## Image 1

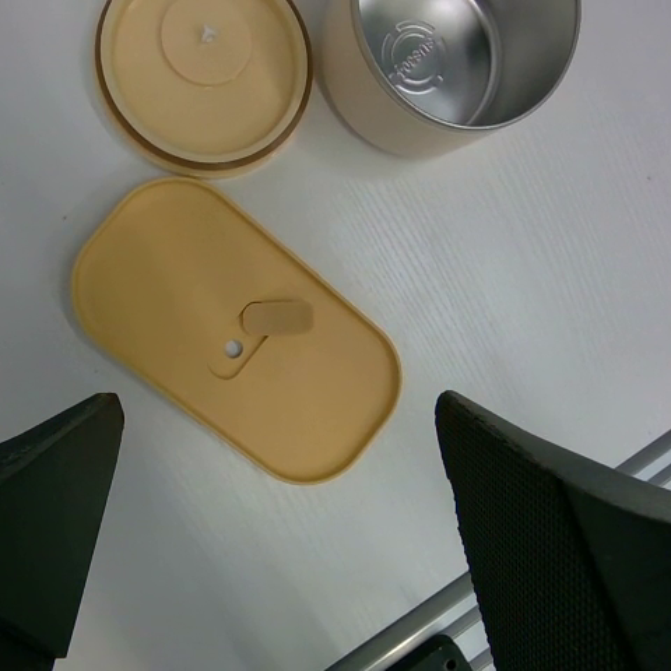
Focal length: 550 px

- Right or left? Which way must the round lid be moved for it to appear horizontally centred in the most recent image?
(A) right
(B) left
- A
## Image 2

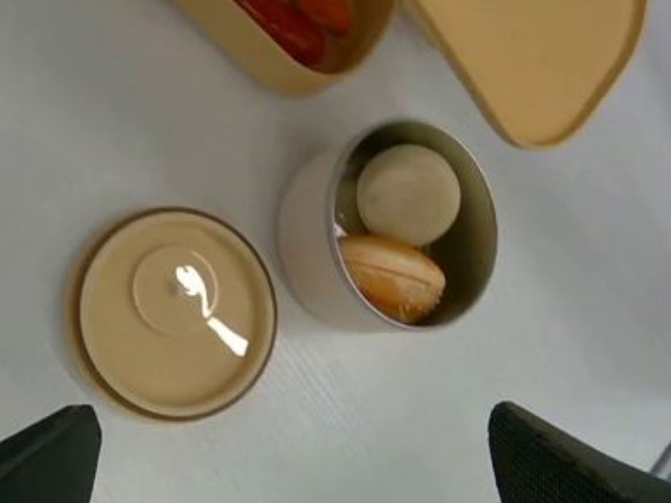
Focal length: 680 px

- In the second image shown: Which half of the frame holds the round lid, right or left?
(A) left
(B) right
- A
